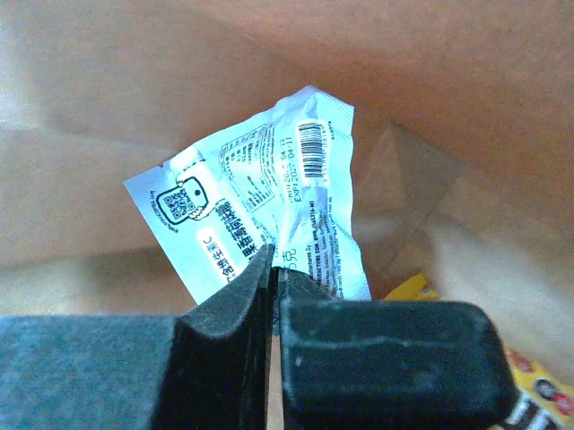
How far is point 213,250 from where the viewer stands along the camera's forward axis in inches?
5.95

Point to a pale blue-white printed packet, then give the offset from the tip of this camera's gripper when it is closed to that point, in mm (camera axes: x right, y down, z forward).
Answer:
(259, 192), offset (-10, -25, -10)

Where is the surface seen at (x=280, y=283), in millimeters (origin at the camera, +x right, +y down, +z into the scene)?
(-4, 20, 101)

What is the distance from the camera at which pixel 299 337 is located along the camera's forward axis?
0.032 m

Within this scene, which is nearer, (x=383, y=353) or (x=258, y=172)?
(x=383, y=353)

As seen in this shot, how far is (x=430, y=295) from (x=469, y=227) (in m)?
0.077

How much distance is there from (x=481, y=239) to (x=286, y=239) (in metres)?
0.262

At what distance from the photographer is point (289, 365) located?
30 millimetres

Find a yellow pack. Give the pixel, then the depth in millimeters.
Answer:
[411,288], 298 millimeters

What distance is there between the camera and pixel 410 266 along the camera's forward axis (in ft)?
1.006

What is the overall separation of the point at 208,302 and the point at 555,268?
33.0 cm

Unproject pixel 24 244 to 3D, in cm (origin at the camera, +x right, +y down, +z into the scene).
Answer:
(-24.3, 2.9, 31.5)

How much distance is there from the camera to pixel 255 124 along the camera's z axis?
0.479ft

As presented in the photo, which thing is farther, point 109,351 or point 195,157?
point 195,157

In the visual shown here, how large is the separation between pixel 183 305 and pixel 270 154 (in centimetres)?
20.6

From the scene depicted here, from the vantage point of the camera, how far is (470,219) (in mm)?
321

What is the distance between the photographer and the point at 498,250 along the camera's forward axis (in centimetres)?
31.3

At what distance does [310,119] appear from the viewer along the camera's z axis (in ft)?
0.413
